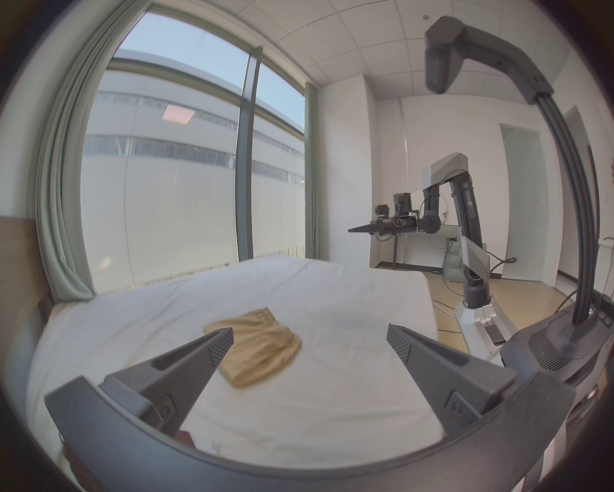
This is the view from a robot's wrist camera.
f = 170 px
the spot at x=184, y=212 vs the spot at x=407, y=133 farther ... spot at x=407, y=133
depth at the spot at x=367, y=387 (metres) ... 0.30
depth of the spot at x=265, y=249 (metres) ... 1.81
distant one of the spot at x=240, y=388, the spot at x=310, y=149 ... spot at x=310, y=149
the spot at x=335, y=99 depth value (metres) ... 1.91
